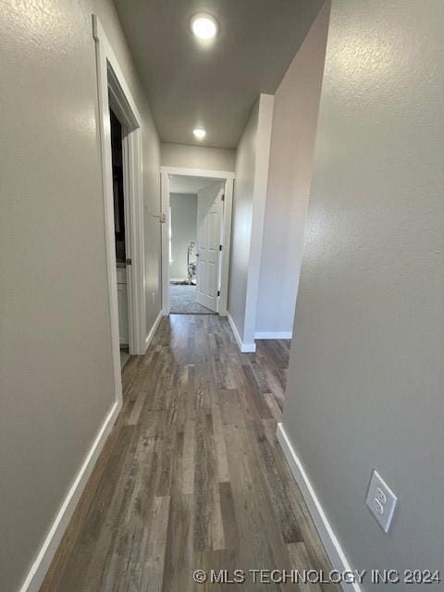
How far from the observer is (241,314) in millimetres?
2762

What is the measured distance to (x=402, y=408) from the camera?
639 mm

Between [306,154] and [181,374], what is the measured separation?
8.66 feet

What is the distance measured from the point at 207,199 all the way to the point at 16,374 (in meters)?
3.87

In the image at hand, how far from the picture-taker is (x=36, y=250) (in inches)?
31.1

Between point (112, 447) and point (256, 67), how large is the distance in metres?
2.76

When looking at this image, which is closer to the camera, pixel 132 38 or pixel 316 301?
pixel 316 301

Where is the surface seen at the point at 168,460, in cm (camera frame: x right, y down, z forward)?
(-29, 90, 131)

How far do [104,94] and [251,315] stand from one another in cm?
204

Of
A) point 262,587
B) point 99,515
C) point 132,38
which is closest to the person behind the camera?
point 262,587

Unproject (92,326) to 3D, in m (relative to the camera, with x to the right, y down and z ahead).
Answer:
(-0.66, 0.16, 1.22)

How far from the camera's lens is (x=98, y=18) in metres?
1.17

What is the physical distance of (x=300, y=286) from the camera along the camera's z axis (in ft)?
4.12

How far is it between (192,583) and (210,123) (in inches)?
137

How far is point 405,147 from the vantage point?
646 millimetres

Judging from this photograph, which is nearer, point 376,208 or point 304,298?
point 376,208

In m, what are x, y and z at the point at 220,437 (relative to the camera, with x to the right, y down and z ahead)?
(-0.01, 0.87, 1.48)

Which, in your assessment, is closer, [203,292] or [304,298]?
[304,298]

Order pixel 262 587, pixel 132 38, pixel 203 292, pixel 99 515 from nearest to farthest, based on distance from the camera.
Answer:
1. pixel 262 587
2. pixel 99 515
3. pixel 132 38
4. pixel 203 292

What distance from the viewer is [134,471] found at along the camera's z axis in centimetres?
124

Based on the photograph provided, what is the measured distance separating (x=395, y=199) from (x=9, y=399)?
1232 millimetres

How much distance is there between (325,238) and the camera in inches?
40.4

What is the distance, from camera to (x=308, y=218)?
1.19 metres
